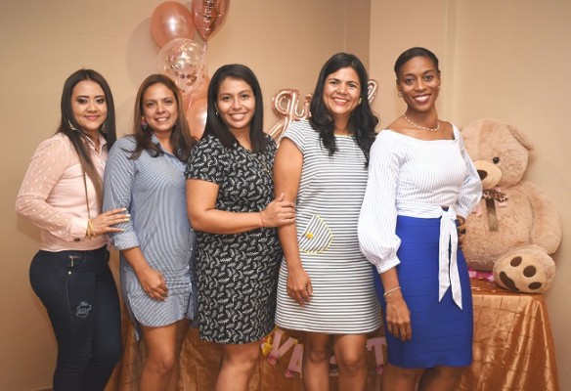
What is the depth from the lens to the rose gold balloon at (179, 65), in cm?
271.7
